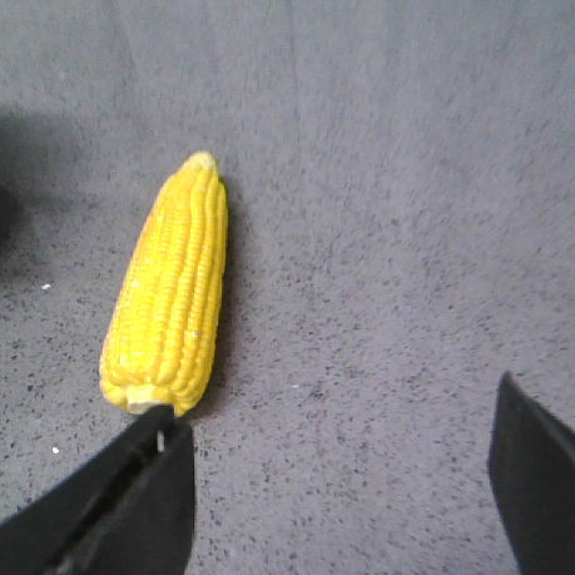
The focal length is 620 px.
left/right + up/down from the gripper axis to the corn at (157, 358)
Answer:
Left 0.080 metres, down 0.061 metres.
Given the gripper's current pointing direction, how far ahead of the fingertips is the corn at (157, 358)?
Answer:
0.146 metres.
